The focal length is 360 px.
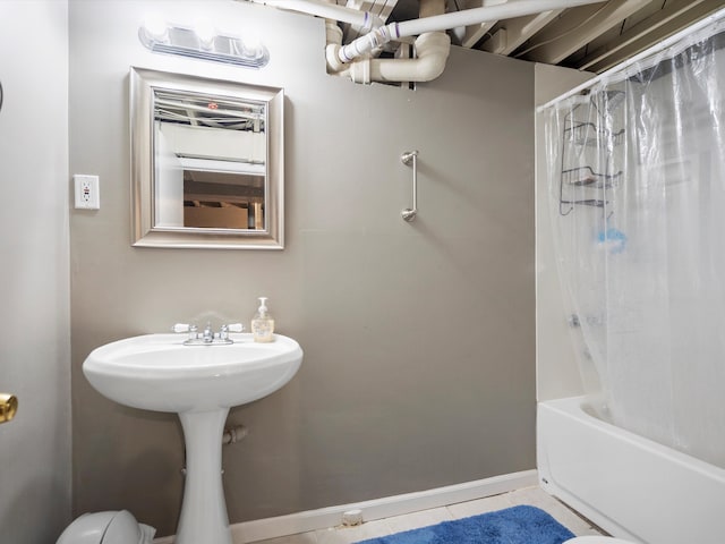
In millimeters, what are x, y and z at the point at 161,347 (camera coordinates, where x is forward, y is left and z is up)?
(1231, 695, -261)

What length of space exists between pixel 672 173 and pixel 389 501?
174 centimetres

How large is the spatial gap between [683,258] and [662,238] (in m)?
0.10

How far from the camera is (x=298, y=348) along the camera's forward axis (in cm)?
114

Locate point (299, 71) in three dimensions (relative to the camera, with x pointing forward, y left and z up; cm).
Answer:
(146, 26, 82)

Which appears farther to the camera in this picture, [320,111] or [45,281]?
[320,111]

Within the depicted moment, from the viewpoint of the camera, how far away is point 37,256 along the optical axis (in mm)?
1061

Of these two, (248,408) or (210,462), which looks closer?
(210,462)

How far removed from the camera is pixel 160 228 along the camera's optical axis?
4.28ft

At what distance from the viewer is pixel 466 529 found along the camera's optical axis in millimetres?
1479

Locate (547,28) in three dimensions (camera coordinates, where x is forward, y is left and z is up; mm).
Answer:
(1753, -912, 1196)

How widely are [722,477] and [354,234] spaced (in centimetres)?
148

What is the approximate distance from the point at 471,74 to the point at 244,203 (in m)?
1.25

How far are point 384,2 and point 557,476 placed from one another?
2.26 meters

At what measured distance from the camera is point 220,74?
1367 mm

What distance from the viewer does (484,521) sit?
1532mm

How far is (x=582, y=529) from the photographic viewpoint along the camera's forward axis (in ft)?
4.93

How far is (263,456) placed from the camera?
4.71 ft

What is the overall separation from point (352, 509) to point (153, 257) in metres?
1.32

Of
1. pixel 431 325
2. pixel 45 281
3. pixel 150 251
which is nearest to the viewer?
pixel 45 281

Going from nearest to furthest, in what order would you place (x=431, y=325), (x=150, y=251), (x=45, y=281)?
(x=45, y=281)
(x=150, y=251)
(x=431, y=325)

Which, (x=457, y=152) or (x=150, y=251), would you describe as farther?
(x=457, y=152)

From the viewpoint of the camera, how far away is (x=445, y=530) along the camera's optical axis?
4.82 feet
